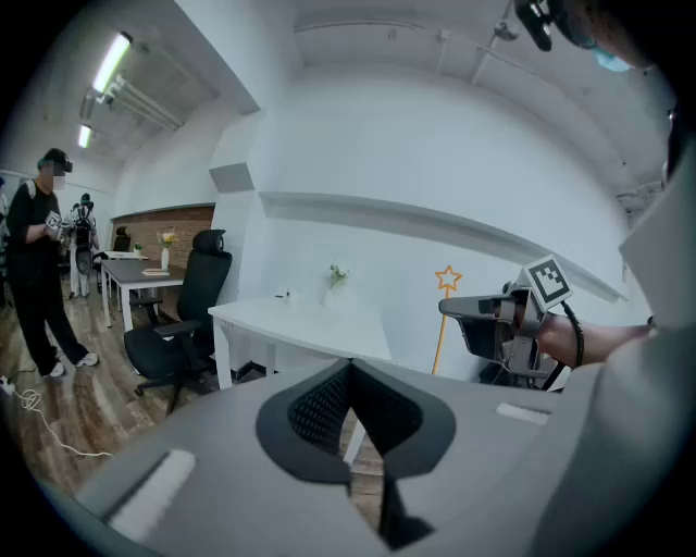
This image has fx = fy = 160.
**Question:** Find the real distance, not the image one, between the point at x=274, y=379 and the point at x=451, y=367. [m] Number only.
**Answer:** 1.398

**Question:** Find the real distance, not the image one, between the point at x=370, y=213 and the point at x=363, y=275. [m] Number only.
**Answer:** 0.429

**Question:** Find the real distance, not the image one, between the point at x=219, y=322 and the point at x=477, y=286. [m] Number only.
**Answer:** 1.556

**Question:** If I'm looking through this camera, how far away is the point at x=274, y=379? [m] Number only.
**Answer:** 0.076

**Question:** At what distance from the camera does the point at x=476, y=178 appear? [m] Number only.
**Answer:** 0.826

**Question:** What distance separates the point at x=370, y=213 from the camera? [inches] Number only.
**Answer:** 42.4

